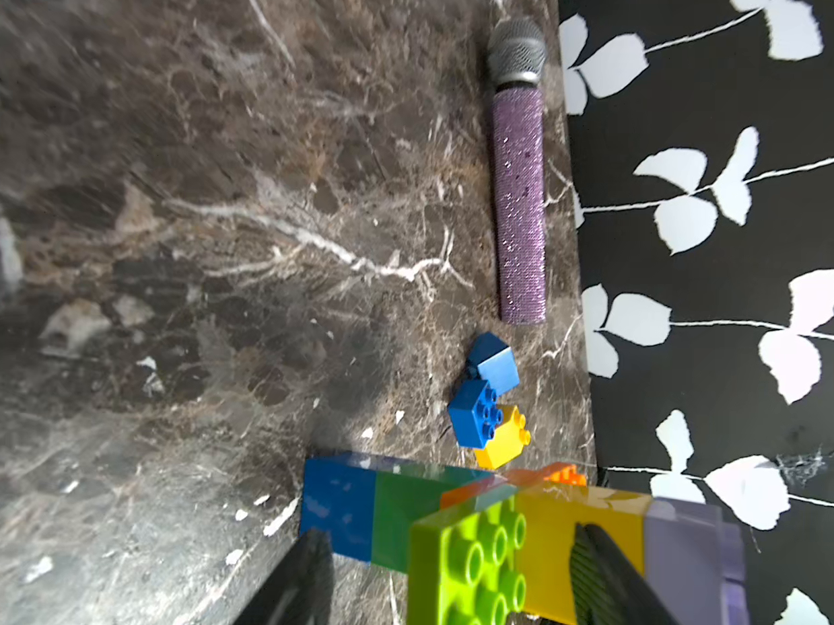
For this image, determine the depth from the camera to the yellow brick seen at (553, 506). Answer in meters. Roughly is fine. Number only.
0.13
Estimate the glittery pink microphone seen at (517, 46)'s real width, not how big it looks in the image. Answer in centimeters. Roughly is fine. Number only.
4
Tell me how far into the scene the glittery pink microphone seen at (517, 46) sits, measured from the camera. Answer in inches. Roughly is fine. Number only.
14
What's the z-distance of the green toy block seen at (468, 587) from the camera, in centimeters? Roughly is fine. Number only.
11
